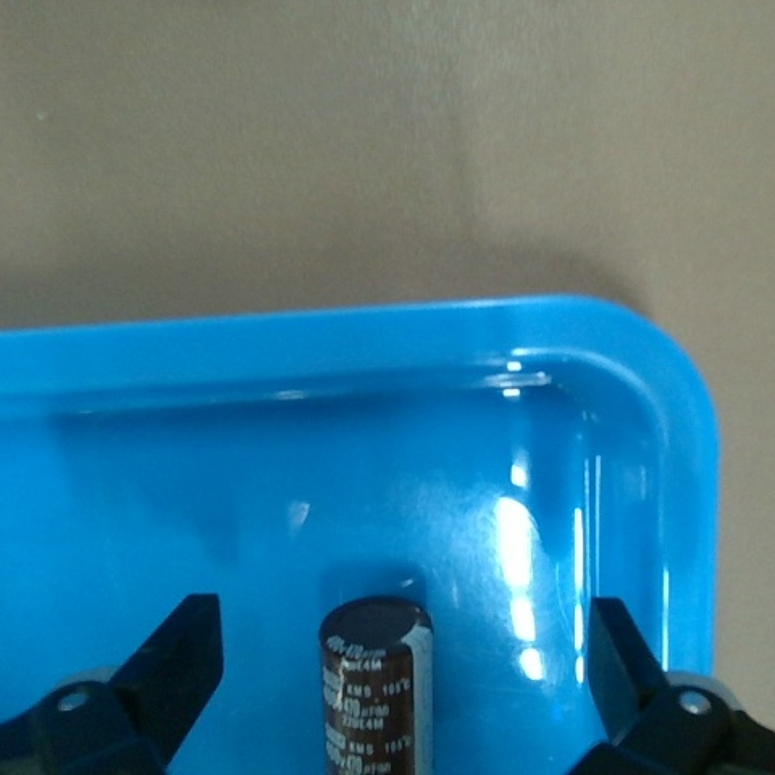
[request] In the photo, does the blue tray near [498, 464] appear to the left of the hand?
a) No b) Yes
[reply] a) No
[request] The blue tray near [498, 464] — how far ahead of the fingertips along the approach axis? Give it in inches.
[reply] 0.4 inches
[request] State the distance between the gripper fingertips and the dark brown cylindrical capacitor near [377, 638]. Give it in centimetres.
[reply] 1.0 centimetres
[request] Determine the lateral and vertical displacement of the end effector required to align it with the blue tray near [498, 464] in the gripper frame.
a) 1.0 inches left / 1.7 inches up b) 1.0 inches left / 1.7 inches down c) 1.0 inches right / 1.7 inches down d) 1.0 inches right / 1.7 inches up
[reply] d) 1.0 inches right / 1.7 inches up
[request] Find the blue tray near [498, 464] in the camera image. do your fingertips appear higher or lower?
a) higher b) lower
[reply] b) lower
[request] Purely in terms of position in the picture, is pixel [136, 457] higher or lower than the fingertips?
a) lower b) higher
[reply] b) higher
